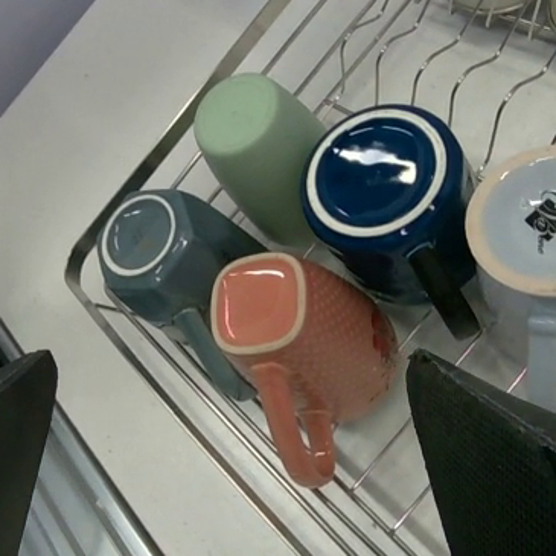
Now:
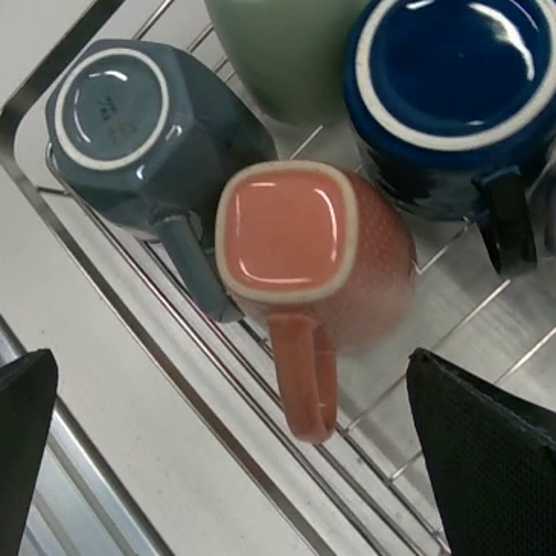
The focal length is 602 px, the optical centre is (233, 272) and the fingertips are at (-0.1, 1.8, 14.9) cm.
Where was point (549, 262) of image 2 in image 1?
[492, 324]
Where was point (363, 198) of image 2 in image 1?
[311, 274]
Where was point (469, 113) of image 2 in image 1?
[389, 209]
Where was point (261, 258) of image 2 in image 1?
[242, 324]
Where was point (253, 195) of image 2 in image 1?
[236, 281]
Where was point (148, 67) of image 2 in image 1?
[162, 204]
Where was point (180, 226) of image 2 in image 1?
[194, 316]
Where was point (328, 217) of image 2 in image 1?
[285, 288]
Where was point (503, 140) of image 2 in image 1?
[412, 223]
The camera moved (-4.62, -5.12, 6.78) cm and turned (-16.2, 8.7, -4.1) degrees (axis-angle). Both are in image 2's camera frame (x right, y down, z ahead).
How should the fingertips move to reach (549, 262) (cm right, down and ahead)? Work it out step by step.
In image 1: (492, 324)
Lens distortion: small
With the camera's turn undone = (492, 324) rotated by (16.2, -8.7, 4.1) degrees = (393, 168)
Disparity in x = 393 - 549 = -156 px
Pixels from centre = 393 - 233 = 160 px
Depth = (focal length · move right - pixels from centre · move ahead) / disparity = (602 · (-4.62) - 160 · 6.78) / (-156) = (-2781.24 - 1084.8) / (-156) = -3866.04 / (-156) = 24.8 cm
Right of the camera = (x - centre x) · depth / focal length = (549 - 233) · 24.8 / 602 = 13.0 cm
Down from the camera = (y - centre y) · depth / focal length = (262 - 272) · 24.8 / 602 = -0.4 cm
From the fingertips = (right, down, depth) - fingertips = (13.0, -0.4, 24.8) - (-0.1, 1.8, 14.9) = (13.1, -2.2, 9.9) cm
Between the fingers? no
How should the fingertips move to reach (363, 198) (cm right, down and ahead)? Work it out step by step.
In image 1: (311, 274)
Lens distortion: small
With the camera's turn undone = (311, 274) rotated by (16.2, -8.7, 4.1) degrees = (226, 102)
Disparity in x = 226 - 363 = -137 px
Pixels from centre = 226 - 233 = -7 px
Depth = (focal length · move right - pixels from centre · move ahead) / disparity = (602 · (-4.62) - (-7) · 6.78) / (-137) = (-2781.24 - (-47.46)) / (-137) = -2733.78 / (-137) = 20.0 cm
Right of the camera = (x - centre x) · depth / focal length = (363 - 233) · 20.0 / 602 = 4.3 cm
Down from the camera = (y - centre y) · depth / focal length = (198 - 272) · 20.0 / 602 = -2.5 cm
From the fingertips = (right, down, depth) - fingertips = (4.3, -2.5, 20.0) - (-0.1, 1.8, 14.9) = (4.4, -4.3, 5.1) cm
Between the fingers? no
